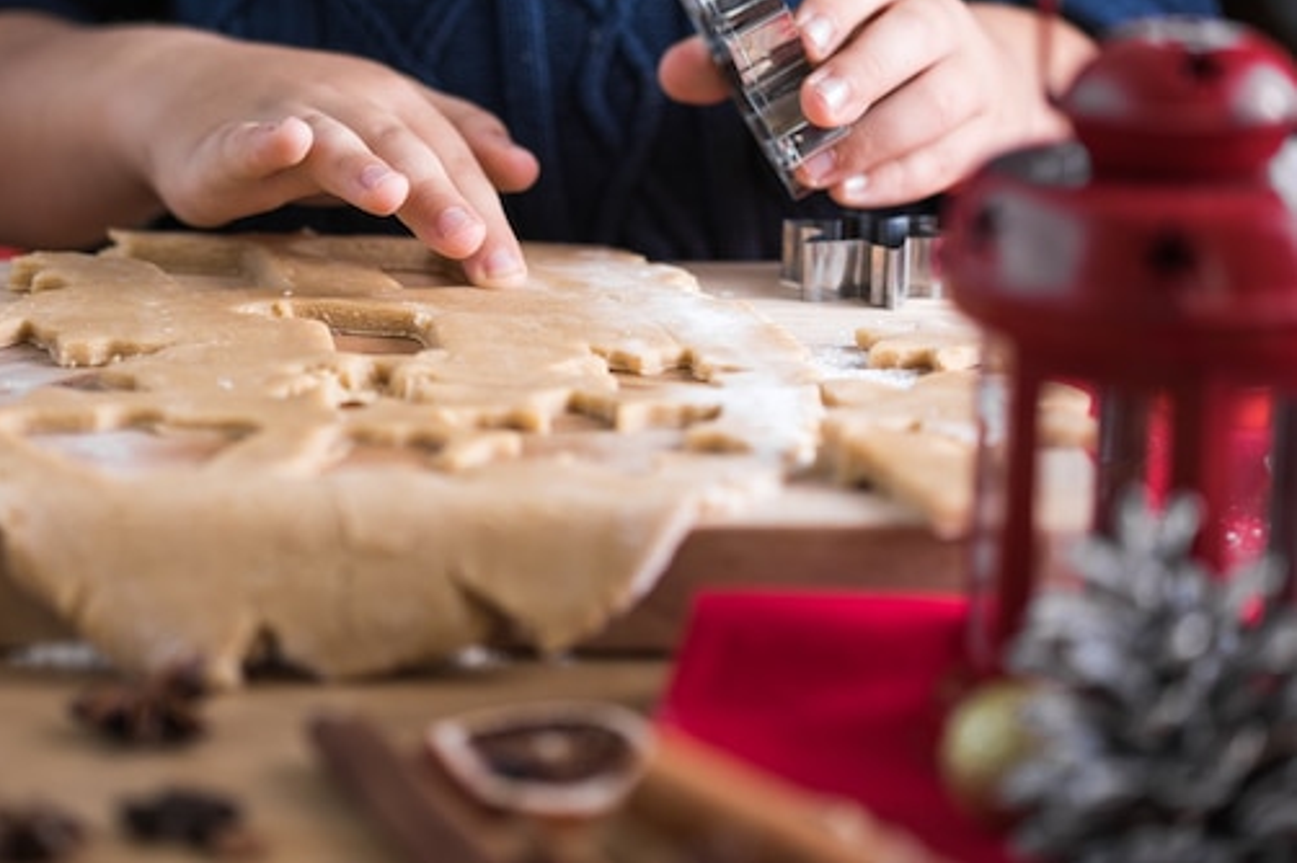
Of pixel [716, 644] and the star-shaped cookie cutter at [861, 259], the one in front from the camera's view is pixel [716, 644].
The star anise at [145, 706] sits 639 mm from the camera.
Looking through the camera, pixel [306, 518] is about 677 mm away.
